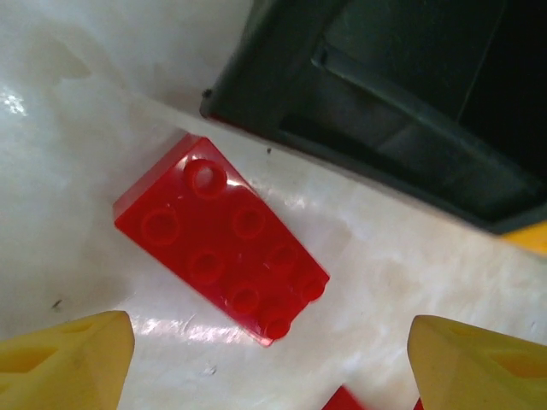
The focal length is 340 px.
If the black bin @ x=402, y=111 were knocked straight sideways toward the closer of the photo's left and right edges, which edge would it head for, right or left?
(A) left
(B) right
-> B
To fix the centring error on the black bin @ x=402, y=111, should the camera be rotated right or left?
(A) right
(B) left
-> A
